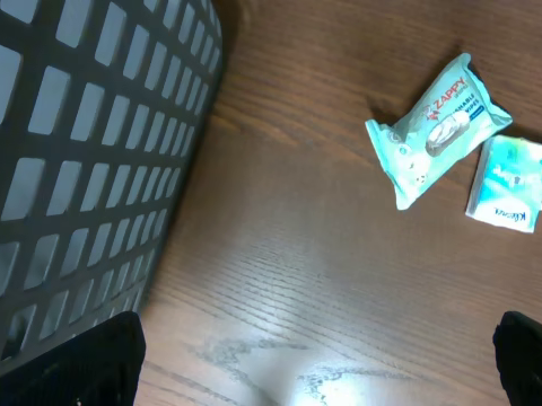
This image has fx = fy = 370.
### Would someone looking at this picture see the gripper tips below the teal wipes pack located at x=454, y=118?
yes

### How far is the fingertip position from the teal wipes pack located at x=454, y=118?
about 0.252 m

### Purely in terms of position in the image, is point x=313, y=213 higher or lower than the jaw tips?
higher

